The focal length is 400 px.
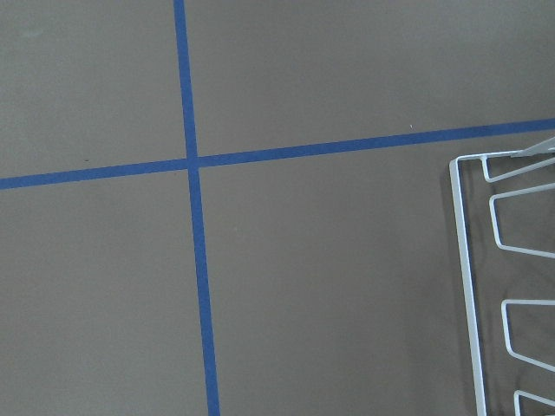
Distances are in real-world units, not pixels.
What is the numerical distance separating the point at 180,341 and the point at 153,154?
17.2 centimetres

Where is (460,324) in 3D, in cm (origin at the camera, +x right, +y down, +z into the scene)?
(15.9, 10.0, 35.0)

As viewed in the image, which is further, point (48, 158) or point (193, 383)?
point (48, 158)

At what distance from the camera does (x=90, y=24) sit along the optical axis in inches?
15.25

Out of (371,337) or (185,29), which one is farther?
(185,29)

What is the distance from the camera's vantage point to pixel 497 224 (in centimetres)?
35.7

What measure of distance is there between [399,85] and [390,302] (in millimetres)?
199

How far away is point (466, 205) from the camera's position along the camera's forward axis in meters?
0.36

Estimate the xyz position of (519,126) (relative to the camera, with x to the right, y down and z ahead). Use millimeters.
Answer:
(220, -76, 367)

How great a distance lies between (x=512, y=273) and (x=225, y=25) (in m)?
0.35

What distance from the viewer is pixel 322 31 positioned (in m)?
0.38

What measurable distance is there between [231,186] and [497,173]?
0.24m

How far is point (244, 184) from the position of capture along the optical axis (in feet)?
1.21

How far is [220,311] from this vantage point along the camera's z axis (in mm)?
359

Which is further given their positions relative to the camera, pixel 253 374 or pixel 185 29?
pixel 185 29

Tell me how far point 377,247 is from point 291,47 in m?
0.20

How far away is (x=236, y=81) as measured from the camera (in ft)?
1.24

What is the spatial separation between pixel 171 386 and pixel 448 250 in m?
0.27

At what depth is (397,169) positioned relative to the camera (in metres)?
0.37

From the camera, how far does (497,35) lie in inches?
14.76

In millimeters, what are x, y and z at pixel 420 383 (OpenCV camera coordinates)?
(123, 150, 347)
